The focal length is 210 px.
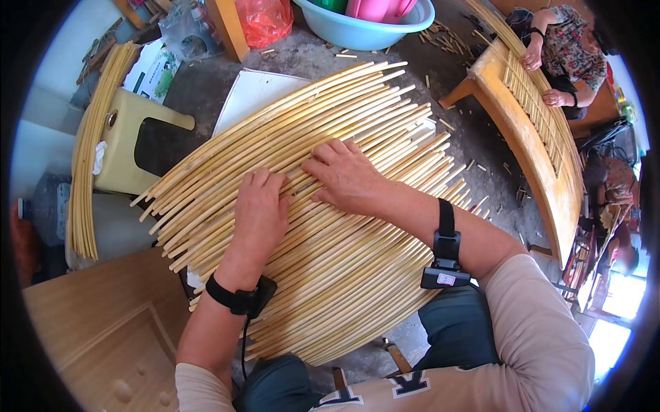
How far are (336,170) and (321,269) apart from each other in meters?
0.166

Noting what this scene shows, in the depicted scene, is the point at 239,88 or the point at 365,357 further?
the point at 365,357

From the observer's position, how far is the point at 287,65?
22.17 inches

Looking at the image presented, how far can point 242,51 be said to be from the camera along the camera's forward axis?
0.495 metres

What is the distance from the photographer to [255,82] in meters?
0.329

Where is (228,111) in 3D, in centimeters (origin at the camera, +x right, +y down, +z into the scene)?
(-18.6, -16.7, 32.5)

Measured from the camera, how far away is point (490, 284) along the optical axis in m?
0.201

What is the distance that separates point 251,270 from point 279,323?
0.164 meters

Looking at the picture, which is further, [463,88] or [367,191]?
[463,88]

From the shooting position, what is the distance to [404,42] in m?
0.609

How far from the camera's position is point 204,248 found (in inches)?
12.35

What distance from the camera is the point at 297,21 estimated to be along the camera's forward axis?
57.4cm

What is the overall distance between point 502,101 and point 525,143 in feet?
0.465

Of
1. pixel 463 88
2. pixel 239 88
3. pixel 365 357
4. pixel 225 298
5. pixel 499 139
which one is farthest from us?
pixel 499 139

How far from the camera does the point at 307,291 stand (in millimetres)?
334

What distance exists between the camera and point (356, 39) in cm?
48.1

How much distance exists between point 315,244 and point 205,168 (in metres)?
0.226

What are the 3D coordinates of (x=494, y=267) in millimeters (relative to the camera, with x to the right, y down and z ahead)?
(219, 85, 211)

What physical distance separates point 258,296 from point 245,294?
0.039 metres

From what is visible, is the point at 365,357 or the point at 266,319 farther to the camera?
the point at 365,357

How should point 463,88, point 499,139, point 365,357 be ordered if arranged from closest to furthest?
point 463,88 < point 365,357 < point 499,139

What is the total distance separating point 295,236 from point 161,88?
0.723 m

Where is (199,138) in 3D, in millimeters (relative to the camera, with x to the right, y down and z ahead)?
(-403, -200, 535)
